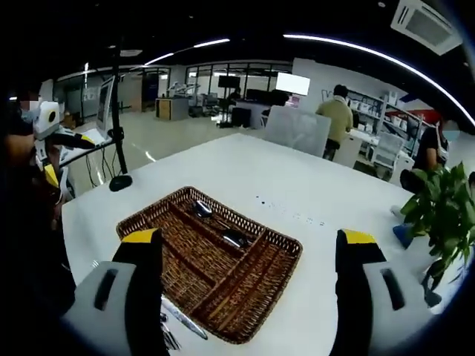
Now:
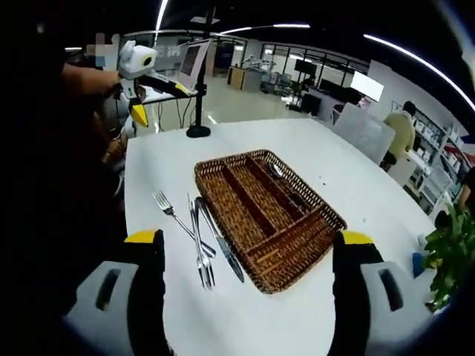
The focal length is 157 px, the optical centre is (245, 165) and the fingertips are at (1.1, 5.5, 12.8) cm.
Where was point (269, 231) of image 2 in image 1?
[210, 281]
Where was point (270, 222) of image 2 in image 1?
[205, 273]
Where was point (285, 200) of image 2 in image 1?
[218, 240]
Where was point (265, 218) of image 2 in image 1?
[198, 270]
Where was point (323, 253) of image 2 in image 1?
[285, 281]
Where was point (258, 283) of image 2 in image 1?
[221, 338]
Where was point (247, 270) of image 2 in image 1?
[204, 327]
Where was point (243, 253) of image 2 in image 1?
[191, 312]
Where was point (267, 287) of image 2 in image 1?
[233, 338]
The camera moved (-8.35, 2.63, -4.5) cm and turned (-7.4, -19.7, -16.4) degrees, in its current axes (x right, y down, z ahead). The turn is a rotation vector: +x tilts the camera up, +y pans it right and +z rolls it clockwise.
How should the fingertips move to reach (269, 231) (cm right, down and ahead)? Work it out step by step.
Match in image 1: (210, 281)
Lens distortion: too large to triangulate
Depth ≈ 30.7 cm
Right of the camera ≈ 4.9 cm
Down from the camera ≈ 13.7 cm
From the fingertips = (right, down, depth) - fingertips = (4.9, 13.7, 30.7) - (1.1, 5.5, 12.8) = (3.8, 8.2, 17.9) cm
Between the fingers? no
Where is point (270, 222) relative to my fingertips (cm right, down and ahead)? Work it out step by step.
Match in image 1: (205, 273)
Lens distortion: too large to triangulate
Depth ≈ 30.1 cm
Right of the camera ≈ 5.0 cm
Down from the camera ≈ 11.6 cm
From the fingertips = (right, down, depth) - fingertips = (5.0, 11.6, 30.1) - (1.1, 5.5, 12.8) = (3.9, 6.1, 17.3) cm
Between the fingers? no
